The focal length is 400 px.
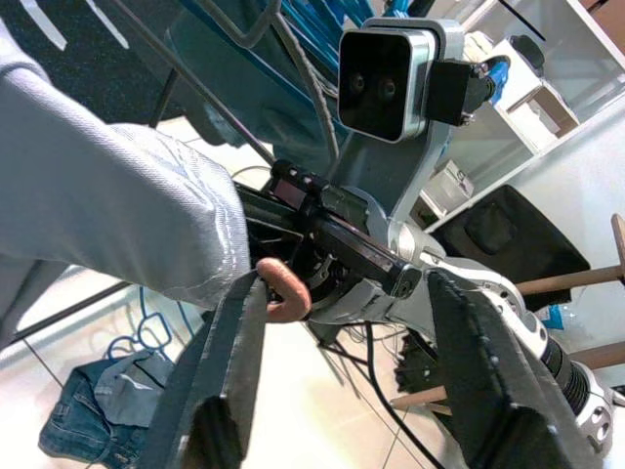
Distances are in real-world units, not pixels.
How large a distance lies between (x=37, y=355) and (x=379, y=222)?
34.09 inches

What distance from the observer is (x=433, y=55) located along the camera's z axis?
159 millimetres

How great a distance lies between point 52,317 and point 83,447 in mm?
265

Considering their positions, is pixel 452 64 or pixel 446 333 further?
pixel 452 64

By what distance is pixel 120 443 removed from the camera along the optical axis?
75.1 centimetres

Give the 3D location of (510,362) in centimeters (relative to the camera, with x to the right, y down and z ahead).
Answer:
(3.8, 2.4, 7.3)

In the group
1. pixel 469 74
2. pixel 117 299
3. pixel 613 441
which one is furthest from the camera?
pixel 117 299

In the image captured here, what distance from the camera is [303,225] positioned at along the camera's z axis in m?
0.164

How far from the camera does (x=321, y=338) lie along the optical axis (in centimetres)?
118.5

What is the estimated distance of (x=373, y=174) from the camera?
0.194 meters

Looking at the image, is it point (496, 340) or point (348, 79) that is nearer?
point (496, 340)

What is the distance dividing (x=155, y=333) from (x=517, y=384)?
0.953 meters

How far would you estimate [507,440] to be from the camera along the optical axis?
6.8cm

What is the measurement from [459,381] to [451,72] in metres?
0.118

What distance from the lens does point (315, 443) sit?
101.2cm

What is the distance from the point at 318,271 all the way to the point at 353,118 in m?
0.070

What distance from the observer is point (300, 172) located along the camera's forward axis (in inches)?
7.11

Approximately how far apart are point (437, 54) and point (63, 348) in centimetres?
90.6

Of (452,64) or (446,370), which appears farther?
(452,64)

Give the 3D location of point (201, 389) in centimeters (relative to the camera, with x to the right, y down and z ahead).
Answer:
(-1.9, 2.7, 6.8)

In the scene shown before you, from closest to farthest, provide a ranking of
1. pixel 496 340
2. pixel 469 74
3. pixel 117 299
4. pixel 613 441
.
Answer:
pixel 496 340
pixel 469 74
pixel 613 441
pixel 117 299

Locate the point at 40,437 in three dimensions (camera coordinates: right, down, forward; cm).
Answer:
(-48.8, 36.5, 70.7)

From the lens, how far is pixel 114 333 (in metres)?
0.864
